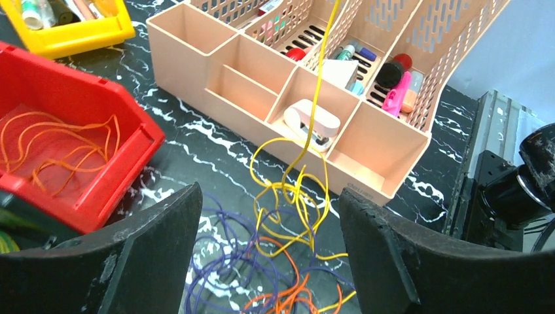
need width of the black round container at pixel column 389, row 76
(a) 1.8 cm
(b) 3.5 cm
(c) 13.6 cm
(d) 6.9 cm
b
